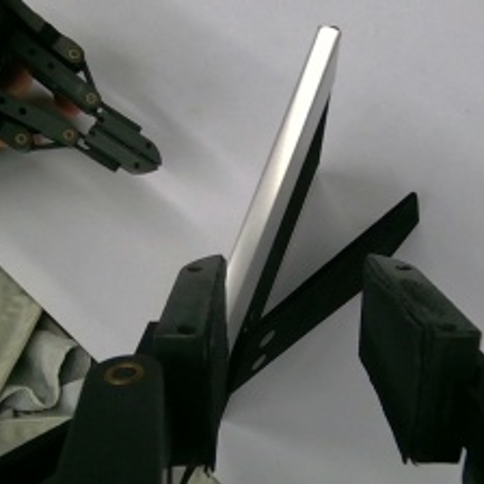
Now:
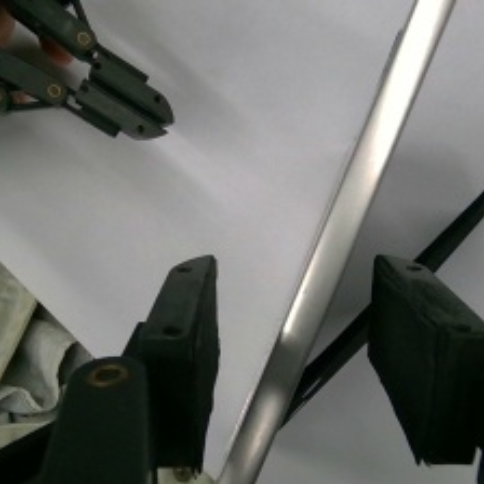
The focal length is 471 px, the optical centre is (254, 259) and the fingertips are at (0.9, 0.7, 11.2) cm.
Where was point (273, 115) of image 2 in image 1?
[241, 156]
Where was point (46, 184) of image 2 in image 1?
[53, 210]
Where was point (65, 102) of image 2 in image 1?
[76, 143]
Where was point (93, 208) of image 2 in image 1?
[93, 230]
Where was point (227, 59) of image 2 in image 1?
[204, 110]
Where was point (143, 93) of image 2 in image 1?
[137, 140]
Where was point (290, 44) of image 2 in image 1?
[255, 97]
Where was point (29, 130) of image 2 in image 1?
[38, 166]
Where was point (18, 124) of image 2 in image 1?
[29, 161]
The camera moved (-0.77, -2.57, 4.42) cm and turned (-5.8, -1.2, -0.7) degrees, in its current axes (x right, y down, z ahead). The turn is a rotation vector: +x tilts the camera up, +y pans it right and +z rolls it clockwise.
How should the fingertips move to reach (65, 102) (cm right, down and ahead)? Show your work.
Same point in image 1: (76, 143)
Lens distortion: small
Without the rotation = (76, 143) rotated by (5.8, 1.2, 0.7) degrees = (84, 90)
Shift in x = 84 - 65 = 19 px
Pixels from centre = 84 - 254 = -170 px
Depth = (focal length * move right - pixels from centre * move ahead) / shift = (471 * (-0.77) - (-170) * 4.42) / 19 = (-362.67 - (-751.4)) / 19 = 388.73 / 19 = 20.5 cm
Right of the camera = (x - centre x) * depth / focal length = (65 - 254) * 20.5 / 471 = -8.2 cm
Down from the camera = (y - centre y) * depth / focal length = (102 - 259) * 20.5 / 471 = -6.8 cm
From the fingertips = (right, down, depth) - fingertips = (-8.2, -6.8, 20.5) - (0.9, 0.7, 11.2) = (-9.1, -7.5, 9.3) cm
If I closed now, would that point be between the fingertips? no
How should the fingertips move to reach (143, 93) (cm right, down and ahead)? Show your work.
Same point in image 1: (137, 140)
Lens distortion: small
Without the rotation = (137, 140) rotated by (5.8, 1.2, 0.7) degrees = (146, 87)
Shift in y = 87 - 93 = -6 px, too small to triangulate
Depth by eye ≈ 21.1 cm
Right of the camera = (x - centre x) * depth / focal length = (143 - 254) * 21.1 / 471 = -5.0 cm
Down from the camera = (y - centre y) * depth / focal length = (93 - 259) * 21.1 / 471 = -7.4 cm
From the fingertips = (right, down, depth) - fingertips = (-5.0, -7.4, 21.1) - (0.9, 0.7, 11.2) = (-5.9, -8.1, 9.9) cm
If I closed now, would that point be between the fingertips? no
